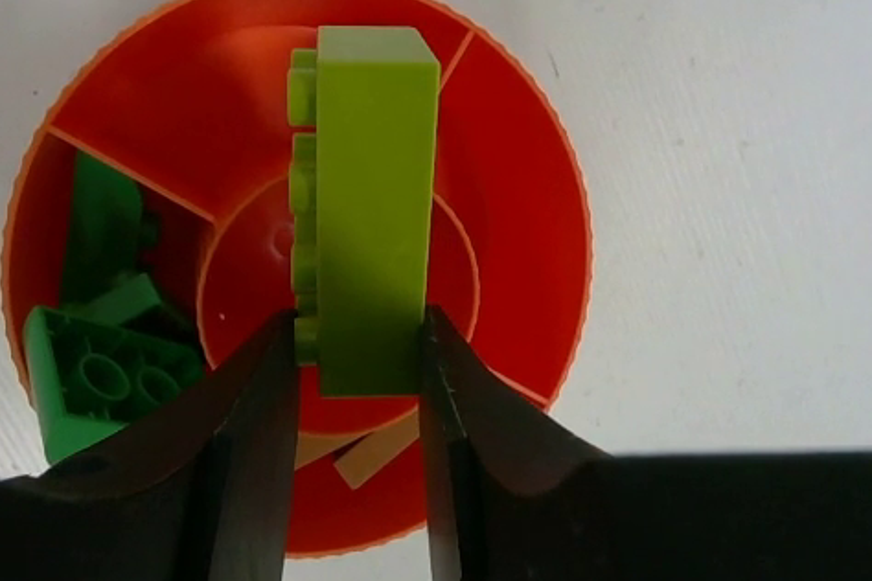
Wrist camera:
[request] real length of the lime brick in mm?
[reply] 67
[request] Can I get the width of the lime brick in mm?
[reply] 23
